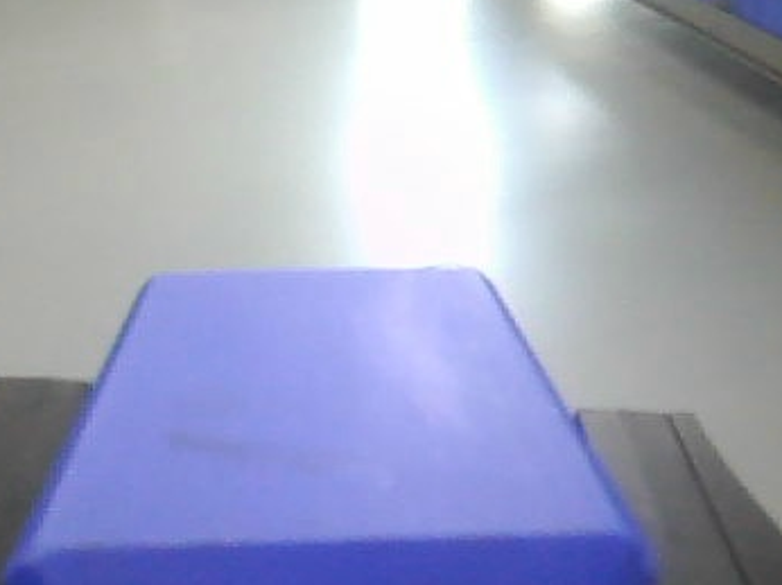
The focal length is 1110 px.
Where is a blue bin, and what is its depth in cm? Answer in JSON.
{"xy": [328, 547], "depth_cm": 7.5}
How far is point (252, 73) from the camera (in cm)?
298.4
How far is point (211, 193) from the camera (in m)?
2.395
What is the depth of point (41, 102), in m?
2.890
